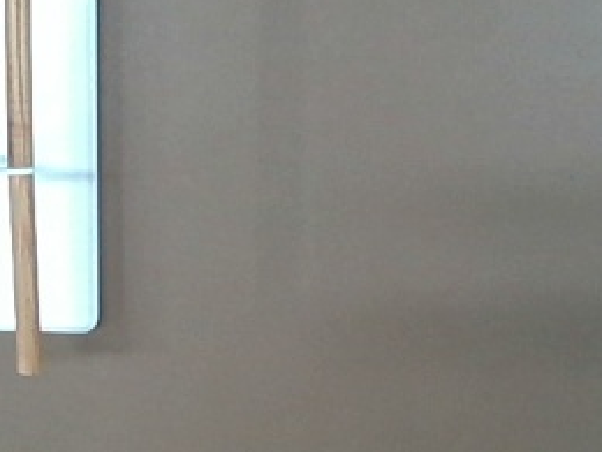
(1) Work out how far point (332, 293) is from point (508, 161).
Options: 41 centimetres | 67 centimetres | 25 centimetres | 15 centimetres
Solution: 15 centimetres
(2) distance from camera to point (82, 376)?
Options: 63 centimetres | 34 centimetres
Solution: 63 centimetres
(3) At what distance from the camera does point (45, 154) appear?
Options: 60 centimetres | 130 centimetres | 88 centimetres | 192 centimetres
Solution: 60 centimetres
(4) From where this photo was taken, how far away is point (332, 293)?
Options: 63 centimetres | 137 centimetres | 93 centimetres | 42 centimetres
Solution: 63 centimetres
